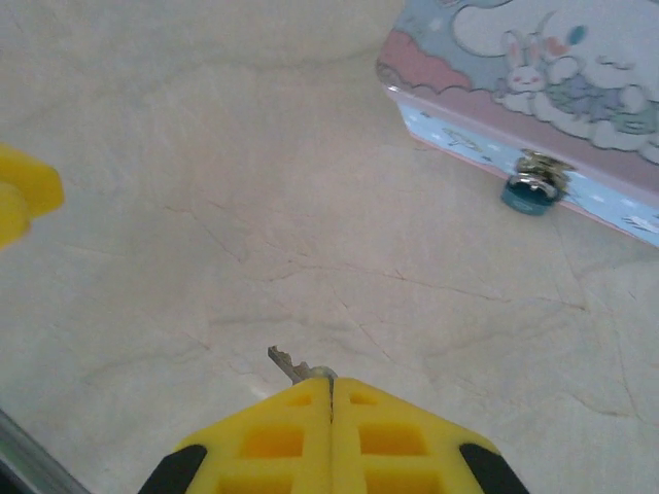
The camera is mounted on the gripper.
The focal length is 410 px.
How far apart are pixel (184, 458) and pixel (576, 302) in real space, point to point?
Estimated: 0.218 m.
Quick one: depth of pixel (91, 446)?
Looks like 0.320 m.
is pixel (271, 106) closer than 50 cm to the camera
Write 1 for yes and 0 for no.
1
